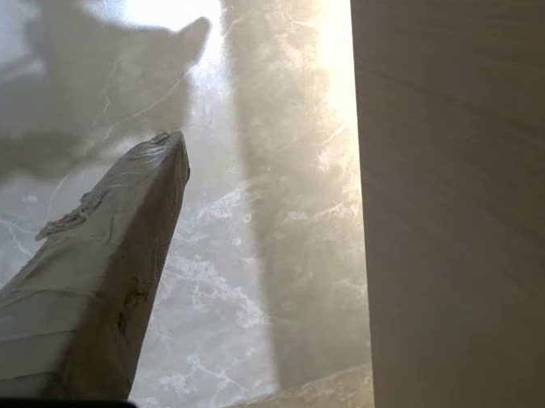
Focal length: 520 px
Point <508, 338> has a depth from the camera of 267 millimeters.
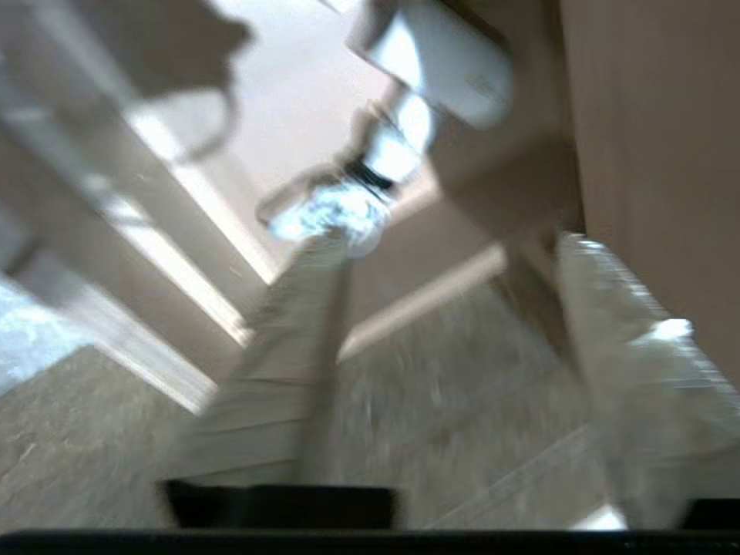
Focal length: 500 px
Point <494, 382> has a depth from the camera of 510 millimeters.
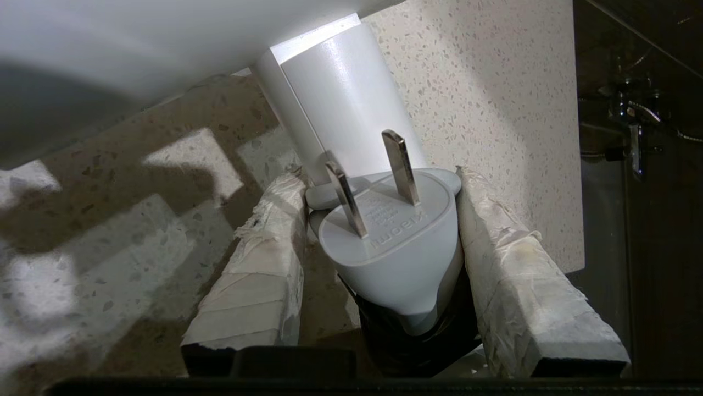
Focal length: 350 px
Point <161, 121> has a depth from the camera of 151 millimeters.
